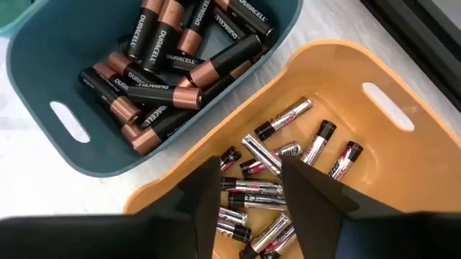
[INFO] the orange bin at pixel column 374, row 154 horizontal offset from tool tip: 7.9 cm to the right
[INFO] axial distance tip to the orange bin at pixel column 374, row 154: 3.4 cm
